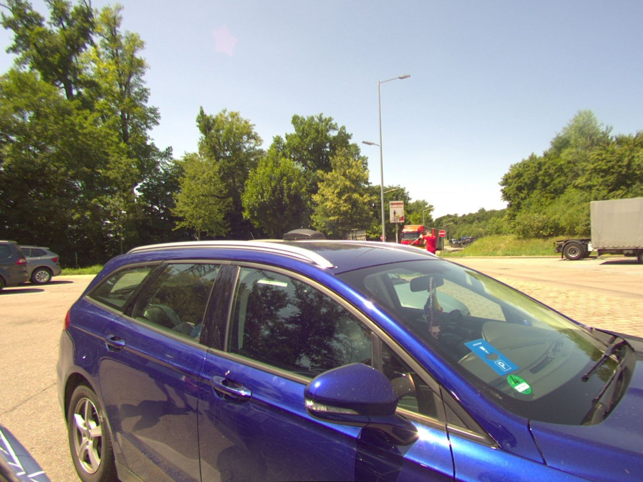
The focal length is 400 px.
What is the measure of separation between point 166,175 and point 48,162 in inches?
505

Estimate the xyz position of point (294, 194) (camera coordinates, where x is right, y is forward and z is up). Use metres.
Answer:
(-2.33, 34.86, 3.91)

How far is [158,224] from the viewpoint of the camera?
38017 millimetres

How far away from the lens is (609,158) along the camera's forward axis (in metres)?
35.5

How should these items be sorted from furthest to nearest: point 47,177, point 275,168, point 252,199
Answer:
1. point 275,168
2. point 252,199
3. point 47,177

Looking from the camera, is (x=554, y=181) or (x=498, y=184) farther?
(x=498, y=184)

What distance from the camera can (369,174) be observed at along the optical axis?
24.2 m

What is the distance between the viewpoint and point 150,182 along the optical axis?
3867 centimetres

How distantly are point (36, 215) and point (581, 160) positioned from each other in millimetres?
51354

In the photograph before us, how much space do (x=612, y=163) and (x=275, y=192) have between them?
29147mm

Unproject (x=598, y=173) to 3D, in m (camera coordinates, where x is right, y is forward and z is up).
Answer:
(26.21, 37.87, 6.17)

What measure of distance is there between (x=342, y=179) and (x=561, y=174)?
1448 inches

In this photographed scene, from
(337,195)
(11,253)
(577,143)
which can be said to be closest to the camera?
(11,253)

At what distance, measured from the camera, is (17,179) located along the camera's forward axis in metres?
24.2

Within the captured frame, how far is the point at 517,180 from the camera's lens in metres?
47.1

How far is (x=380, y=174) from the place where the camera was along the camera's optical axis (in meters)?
27.1

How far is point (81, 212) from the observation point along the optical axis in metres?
27.2

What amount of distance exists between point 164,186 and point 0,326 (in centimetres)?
3287

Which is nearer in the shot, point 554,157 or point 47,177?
point 47,177

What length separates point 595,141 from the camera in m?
41.8

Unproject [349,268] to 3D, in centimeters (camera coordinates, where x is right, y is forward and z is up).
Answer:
(18, 257, -17)

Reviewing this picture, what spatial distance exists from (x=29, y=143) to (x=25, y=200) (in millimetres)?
3751

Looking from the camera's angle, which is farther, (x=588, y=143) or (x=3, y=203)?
(x=588, y=143)
